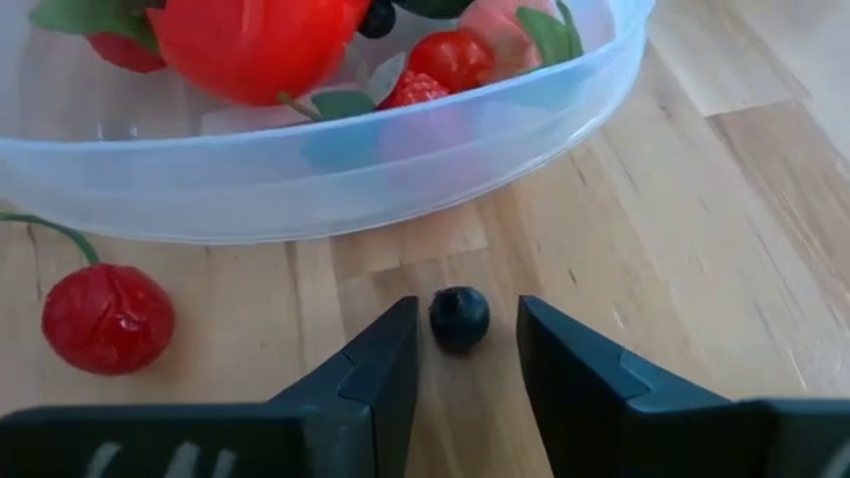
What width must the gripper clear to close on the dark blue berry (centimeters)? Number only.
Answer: 1.5
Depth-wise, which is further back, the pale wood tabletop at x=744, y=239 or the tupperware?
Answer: pale wood tabletop
